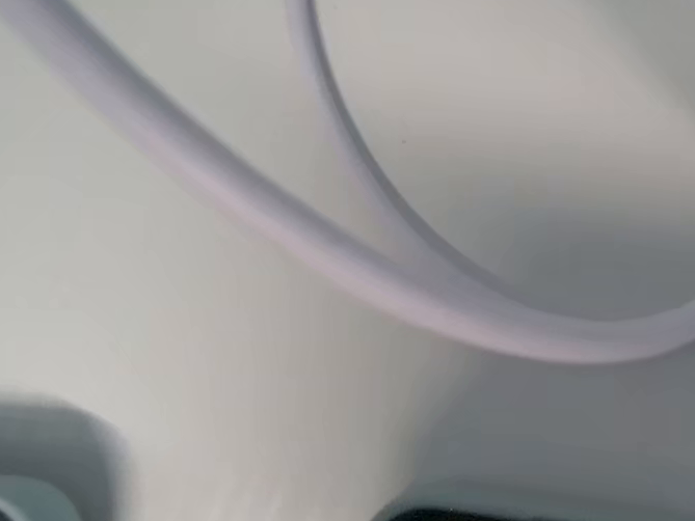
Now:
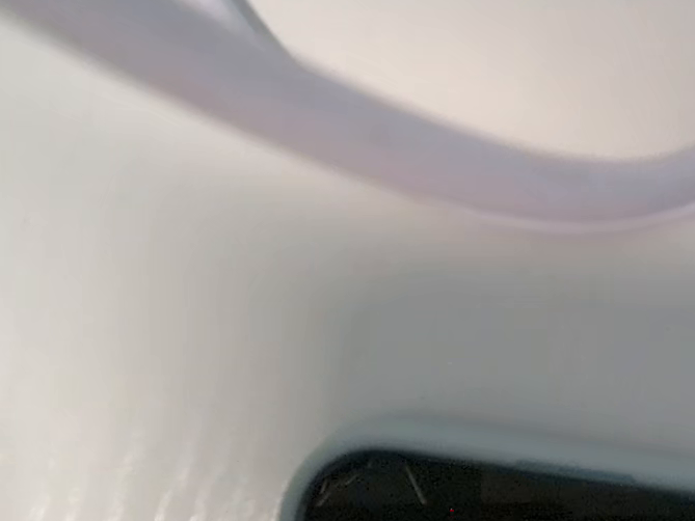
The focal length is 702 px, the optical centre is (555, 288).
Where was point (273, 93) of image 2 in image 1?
[391, 239]
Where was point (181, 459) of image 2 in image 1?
[309, 512]
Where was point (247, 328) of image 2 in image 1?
[364, 414]
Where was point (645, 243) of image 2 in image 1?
[667, 358]
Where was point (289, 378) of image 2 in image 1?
[393, 453]
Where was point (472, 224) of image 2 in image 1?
[534, 340]
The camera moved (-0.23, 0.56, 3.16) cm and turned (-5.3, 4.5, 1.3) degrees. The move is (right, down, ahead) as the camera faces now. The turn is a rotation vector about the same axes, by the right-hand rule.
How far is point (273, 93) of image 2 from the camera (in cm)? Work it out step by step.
In image 1: (391, 239)
Lens distortion: small, but non-square pixels can throw off triangulation
Estimated depth ≈ 10.0 cm
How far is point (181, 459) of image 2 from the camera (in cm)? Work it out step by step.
In image 1: (309, 512)
Lens distortion: small, but non-square pixels can throw off triangulation
Estimated depth ≈ 10.3 cm
